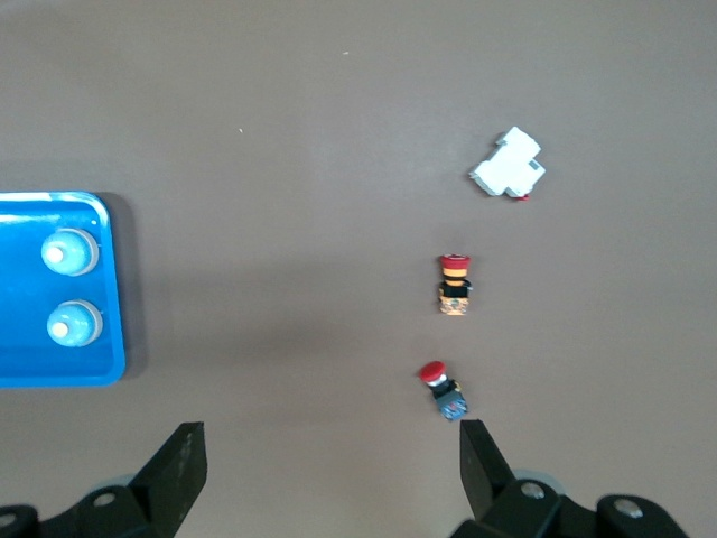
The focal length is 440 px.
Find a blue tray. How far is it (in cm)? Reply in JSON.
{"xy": [34, 361], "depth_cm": 61.7}
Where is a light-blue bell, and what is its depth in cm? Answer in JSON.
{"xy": [71, 252], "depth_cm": 55.3}
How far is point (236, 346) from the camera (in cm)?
60.8
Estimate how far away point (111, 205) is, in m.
0.58
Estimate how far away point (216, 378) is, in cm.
61.6
